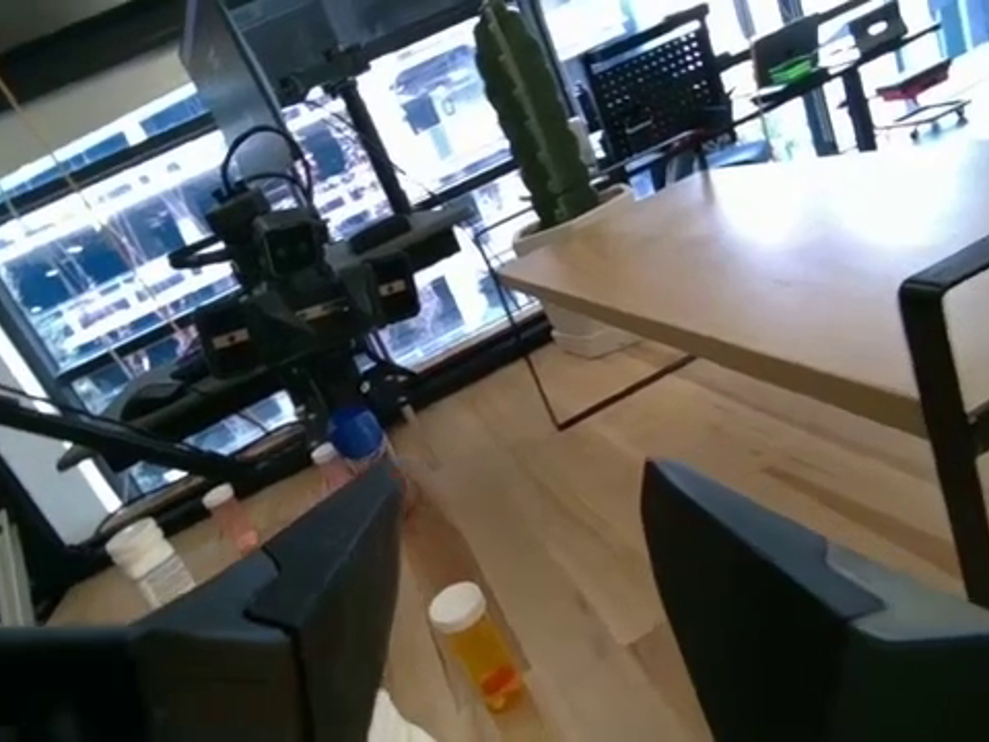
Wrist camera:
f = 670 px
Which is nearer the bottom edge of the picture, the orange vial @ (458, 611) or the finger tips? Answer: The orange vial @ (458, 611) is nearer the bottom of the picture than the finger tips.
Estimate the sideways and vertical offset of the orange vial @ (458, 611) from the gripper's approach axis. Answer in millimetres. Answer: Go 15mm to the left and 155mm down.
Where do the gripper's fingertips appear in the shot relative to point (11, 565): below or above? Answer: The gripper's fingertips appear above point (11, 565) in the shot.
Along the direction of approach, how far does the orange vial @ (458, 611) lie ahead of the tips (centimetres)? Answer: 15.4cm from the fingertips.
